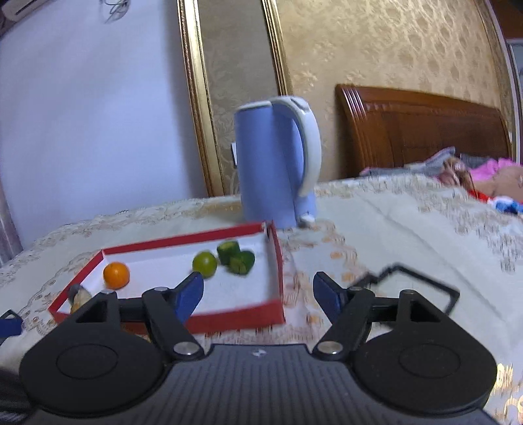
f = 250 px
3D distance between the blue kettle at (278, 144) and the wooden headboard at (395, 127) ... 899 millimetres
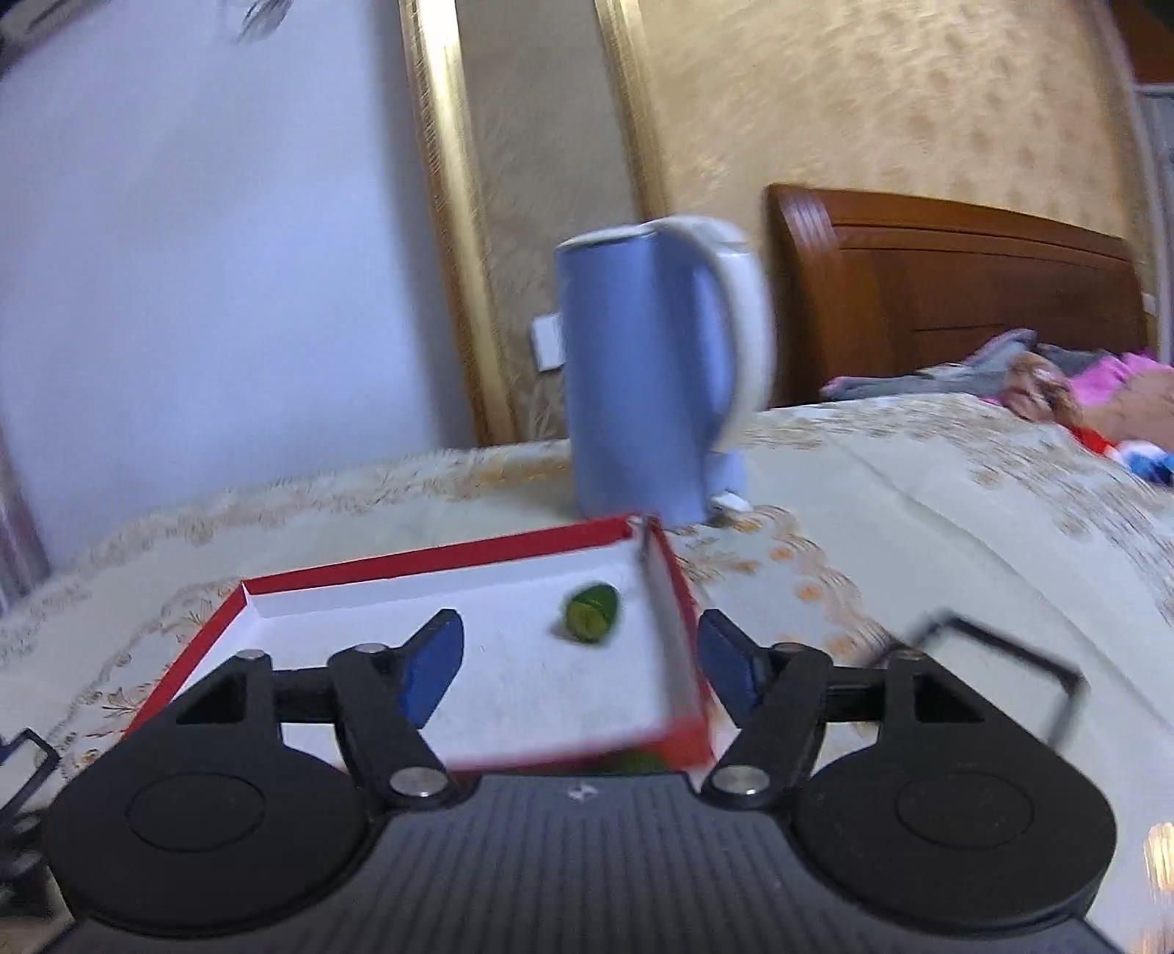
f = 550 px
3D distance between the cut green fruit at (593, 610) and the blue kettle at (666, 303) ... 221 millimetres
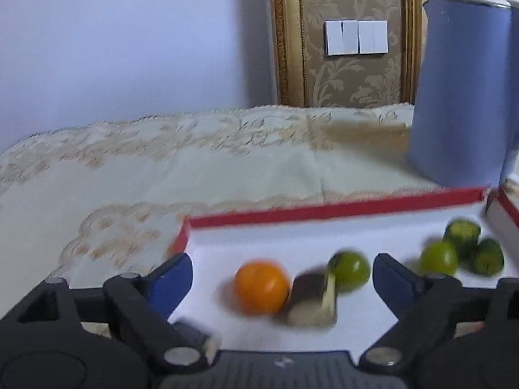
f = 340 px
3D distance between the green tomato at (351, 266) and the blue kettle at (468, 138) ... 218 millimetres
